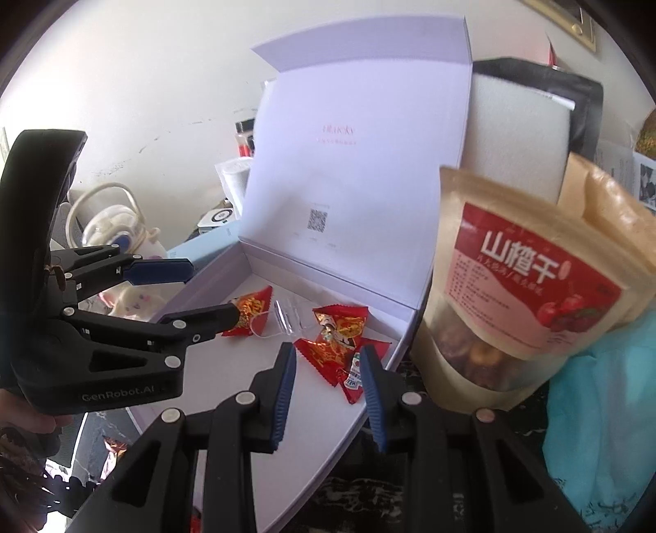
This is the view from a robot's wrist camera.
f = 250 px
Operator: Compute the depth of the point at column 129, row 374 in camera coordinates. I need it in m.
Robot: 0.071 m.
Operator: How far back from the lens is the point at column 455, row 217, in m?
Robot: 0.119 m.
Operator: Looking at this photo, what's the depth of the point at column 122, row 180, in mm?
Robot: 506 mm.
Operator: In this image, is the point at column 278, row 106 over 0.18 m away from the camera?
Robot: Yes.
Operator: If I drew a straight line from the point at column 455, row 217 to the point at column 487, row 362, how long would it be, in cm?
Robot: 9.7 cm.
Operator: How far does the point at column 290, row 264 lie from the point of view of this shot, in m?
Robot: 0.254 m.
